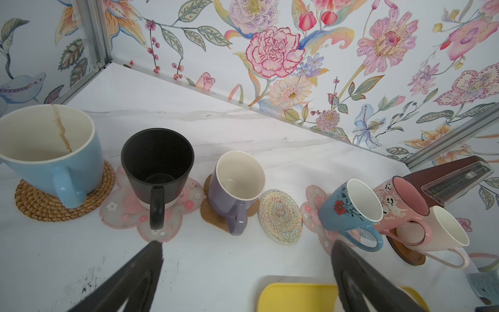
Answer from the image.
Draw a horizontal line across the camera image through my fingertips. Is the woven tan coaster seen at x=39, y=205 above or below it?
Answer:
In the camera image, the woven tan coaster seen at x=39, y=205 is above the fingertips.
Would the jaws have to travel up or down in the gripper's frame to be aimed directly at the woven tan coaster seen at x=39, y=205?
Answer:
In gripper coordinates, pointing straight at the woven tan coaster seen at x=39, y=205 requires the gripper to move down.
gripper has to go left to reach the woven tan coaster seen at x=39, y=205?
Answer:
yes
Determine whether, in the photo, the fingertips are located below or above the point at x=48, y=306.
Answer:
In the photo, the fingertips are above the point at x=48, y=306.
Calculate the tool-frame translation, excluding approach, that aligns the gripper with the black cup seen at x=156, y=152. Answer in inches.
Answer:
Aligning the claw with the black cup seen at x=156, y=152 in the end effector's frame takes 5.6 in left and 1.5 in down.
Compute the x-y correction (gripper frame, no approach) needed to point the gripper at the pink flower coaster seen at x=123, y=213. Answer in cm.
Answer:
It's 18.7 cm left and 11.3 cm down in the gripper's frame.
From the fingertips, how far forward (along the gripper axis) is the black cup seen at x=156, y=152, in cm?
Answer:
Roughly 19.1 cm.
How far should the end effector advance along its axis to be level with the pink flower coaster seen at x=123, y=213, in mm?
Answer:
Close to 142 mm.
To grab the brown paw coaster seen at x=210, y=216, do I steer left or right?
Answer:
Left!
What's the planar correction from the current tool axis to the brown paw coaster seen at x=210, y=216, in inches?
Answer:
To center the brown paw coaster seen at x=210, y=216 on the tool axis, the gripper moves 2.5 in left and 5.9 in down.
